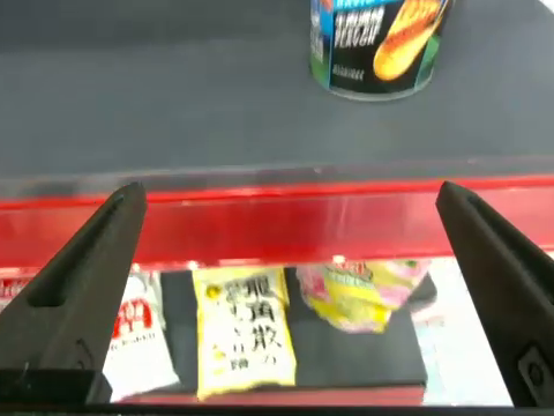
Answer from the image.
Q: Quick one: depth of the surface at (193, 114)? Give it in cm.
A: approximately 19.9 cm
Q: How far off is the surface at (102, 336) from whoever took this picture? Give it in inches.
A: approximately 3.4 in
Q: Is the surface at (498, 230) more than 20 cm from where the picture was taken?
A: no
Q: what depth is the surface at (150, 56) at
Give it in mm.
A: approximately 236 mm
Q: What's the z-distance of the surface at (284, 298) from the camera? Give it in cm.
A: approximately 58.0 cm
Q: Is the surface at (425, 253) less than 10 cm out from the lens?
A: no
